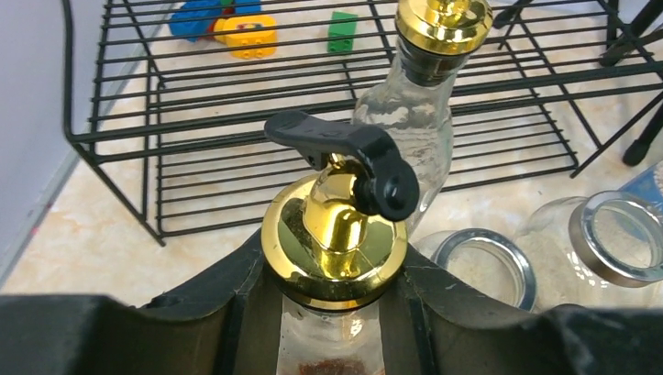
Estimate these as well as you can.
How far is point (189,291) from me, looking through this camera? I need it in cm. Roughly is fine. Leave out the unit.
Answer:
8
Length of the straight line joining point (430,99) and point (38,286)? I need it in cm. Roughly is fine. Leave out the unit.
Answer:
37
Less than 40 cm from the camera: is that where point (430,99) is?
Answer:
Yes
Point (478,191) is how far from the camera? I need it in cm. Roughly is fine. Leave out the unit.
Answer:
41
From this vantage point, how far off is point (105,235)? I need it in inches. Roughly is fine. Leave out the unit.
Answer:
14
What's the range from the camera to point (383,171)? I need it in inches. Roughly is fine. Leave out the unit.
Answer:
3
